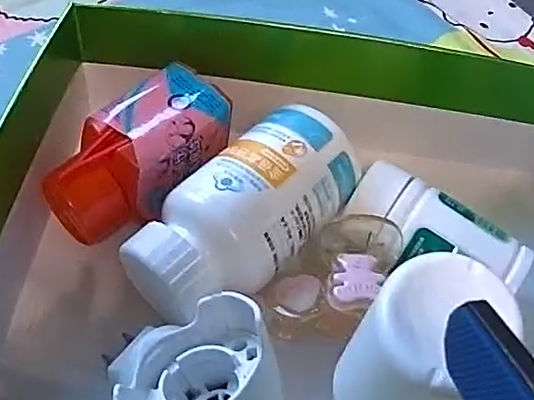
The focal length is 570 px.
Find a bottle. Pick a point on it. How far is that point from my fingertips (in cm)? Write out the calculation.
Where the fingertips would meet: at (214, 293), depth ~ 13.1 cm
Bottle: at (251, 209), depth ~ 20.1 cm
Ahead = object depth - fingertip depth = 20.1 - 13.1 = 7.0 cm
Right of the fingertips ~ 1.3 cm
Down from the fingertips ~ -1.2 cm
Total distance = sqrt(ahead**2 + right**2 + down**2) = sqrt(7.0**2 + 1.3**2 + (-1.2)**2) = 7.2 cm
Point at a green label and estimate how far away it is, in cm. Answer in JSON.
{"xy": [445, 201], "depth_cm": 21.9}
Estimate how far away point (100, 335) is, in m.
0.22
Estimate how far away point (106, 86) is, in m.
0.27
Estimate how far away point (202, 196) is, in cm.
20.5
